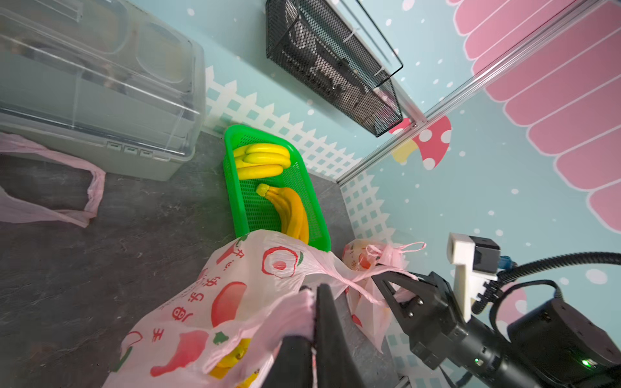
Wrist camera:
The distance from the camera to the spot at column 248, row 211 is 59 cm.
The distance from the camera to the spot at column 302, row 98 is 66 cm.
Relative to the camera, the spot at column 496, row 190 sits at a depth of 66 cm.
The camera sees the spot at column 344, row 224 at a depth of 91 cm.
